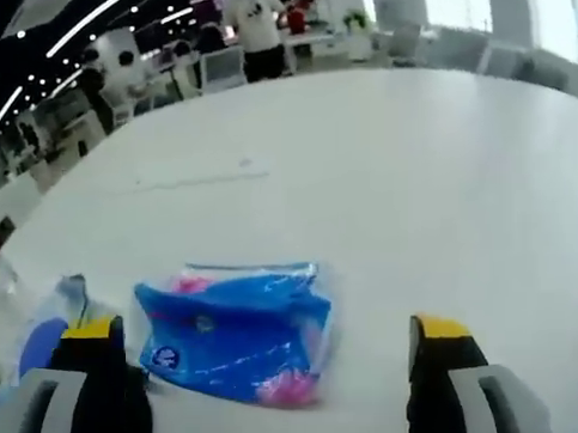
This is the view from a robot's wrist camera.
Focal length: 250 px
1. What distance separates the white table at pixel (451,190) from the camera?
23 cm
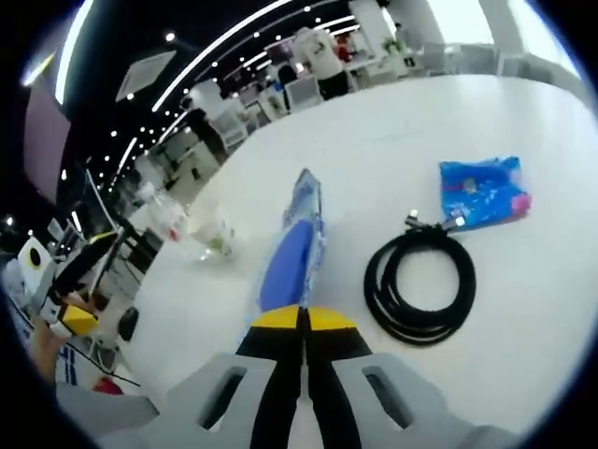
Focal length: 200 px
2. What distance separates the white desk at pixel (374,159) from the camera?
31 cm
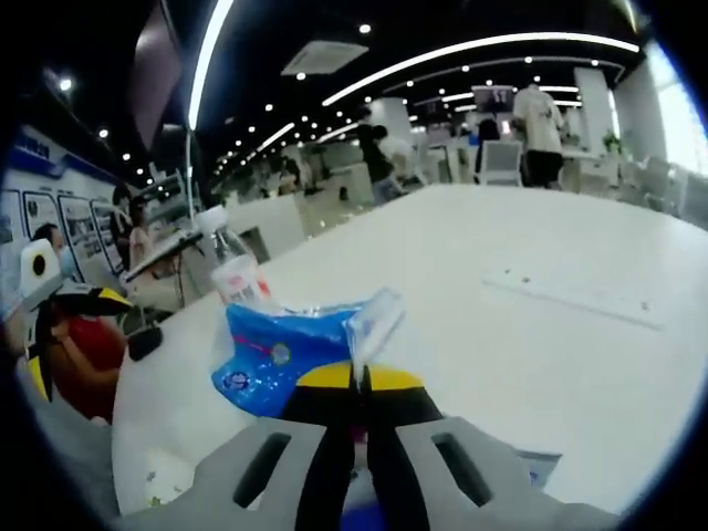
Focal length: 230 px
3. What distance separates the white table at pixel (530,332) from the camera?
18 cm
